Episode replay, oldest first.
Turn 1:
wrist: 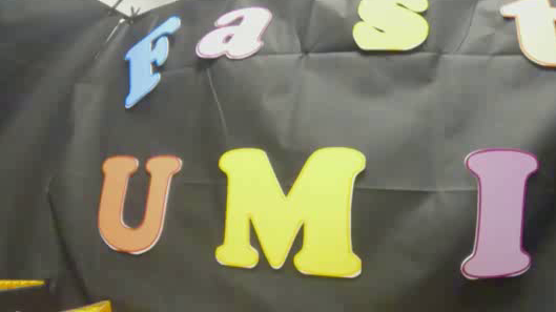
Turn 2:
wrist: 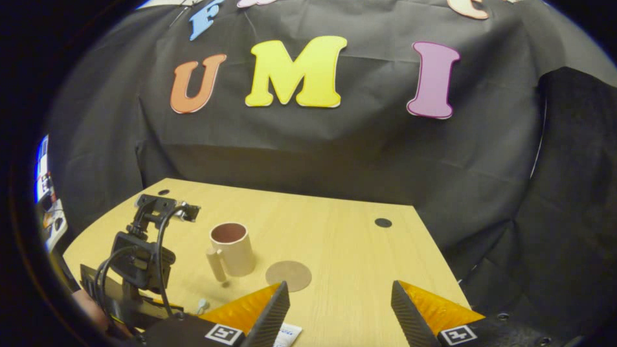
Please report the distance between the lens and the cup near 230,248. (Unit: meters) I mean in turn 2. ~0.320m
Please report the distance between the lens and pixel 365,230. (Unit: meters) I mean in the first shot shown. ~0.670m
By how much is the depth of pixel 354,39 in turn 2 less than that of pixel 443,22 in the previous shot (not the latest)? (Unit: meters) 0.260m
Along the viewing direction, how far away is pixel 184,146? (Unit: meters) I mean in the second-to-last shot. ~0.870m
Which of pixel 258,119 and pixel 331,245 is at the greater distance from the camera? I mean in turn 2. Pixel 258,119
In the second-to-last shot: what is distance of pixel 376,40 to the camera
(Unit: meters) ~0.846m
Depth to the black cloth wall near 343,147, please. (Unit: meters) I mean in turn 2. ~0.689m
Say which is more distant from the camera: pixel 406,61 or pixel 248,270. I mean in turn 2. Pixel 406,61
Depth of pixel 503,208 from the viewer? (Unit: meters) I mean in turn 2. ~0.501m
